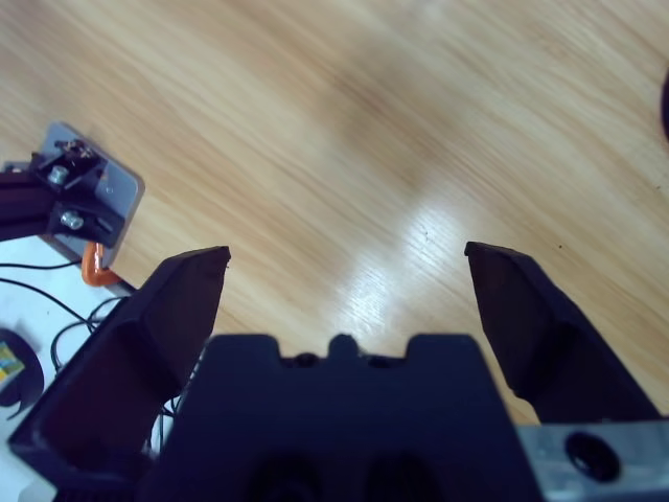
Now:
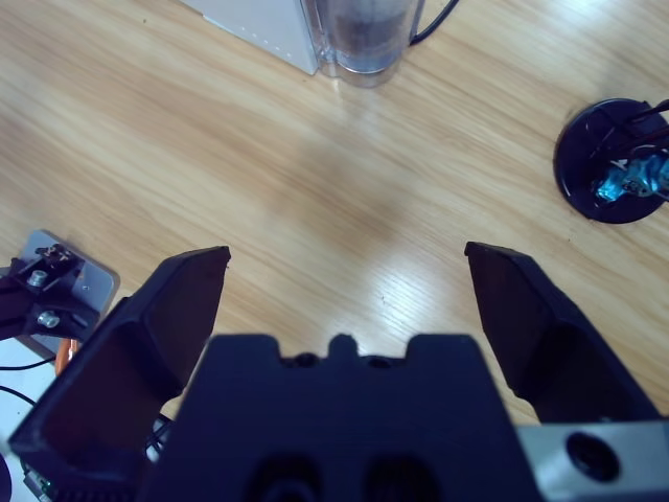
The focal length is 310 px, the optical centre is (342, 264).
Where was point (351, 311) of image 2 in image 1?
[388, 243]
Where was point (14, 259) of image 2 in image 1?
[34, 154]
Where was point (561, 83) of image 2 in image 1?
out of view
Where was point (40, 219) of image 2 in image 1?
[58, 110]
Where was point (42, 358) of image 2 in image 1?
[67, 260]
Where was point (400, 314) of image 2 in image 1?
[443, 253]
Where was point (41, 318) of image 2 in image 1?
[64, 218]
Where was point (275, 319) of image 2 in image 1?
[306, 244]
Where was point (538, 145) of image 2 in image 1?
[650, 64]
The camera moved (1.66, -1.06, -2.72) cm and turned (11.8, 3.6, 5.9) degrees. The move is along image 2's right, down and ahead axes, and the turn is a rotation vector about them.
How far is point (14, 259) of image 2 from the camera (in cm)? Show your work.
Match in image 1: (34, 154)
Lens distortion: too large to triangulate
Estimated depth ≈ 31.6 cm
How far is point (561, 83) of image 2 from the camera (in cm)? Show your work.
Match in image 1: out of view, so can't triangulate
Estimated depth ≈ 27.7 cm
